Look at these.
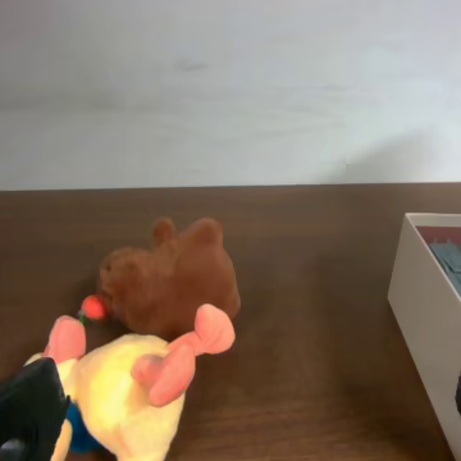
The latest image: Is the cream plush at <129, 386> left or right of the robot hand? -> left
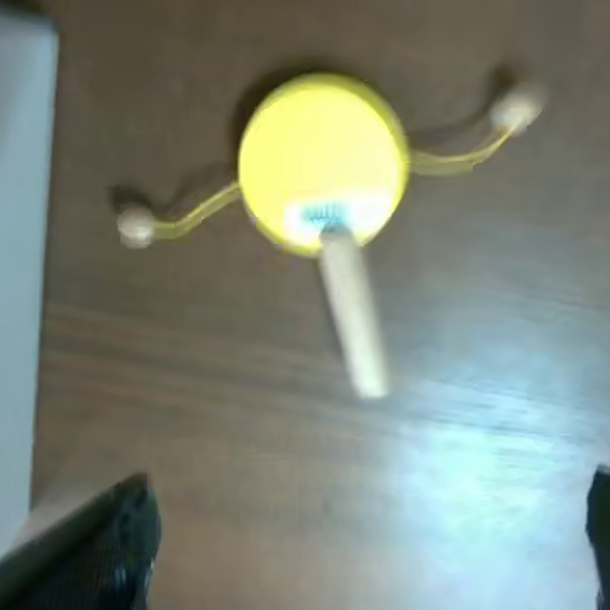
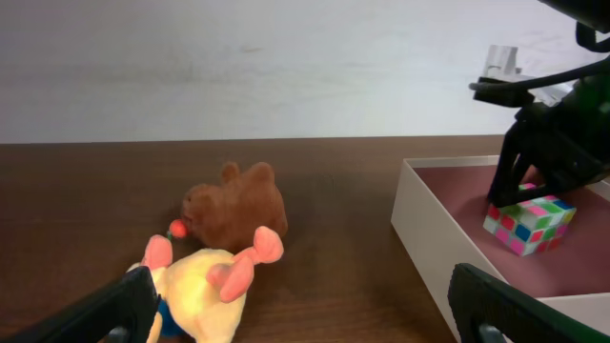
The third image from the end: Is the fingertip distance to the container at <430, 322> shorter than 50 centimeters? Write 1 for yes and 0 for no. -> 1
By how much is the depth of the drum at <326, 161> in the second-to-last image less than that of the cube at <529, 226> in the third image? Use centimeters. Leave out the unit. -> 17.3
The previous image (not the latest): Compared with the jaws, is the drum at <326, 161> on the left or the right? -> left
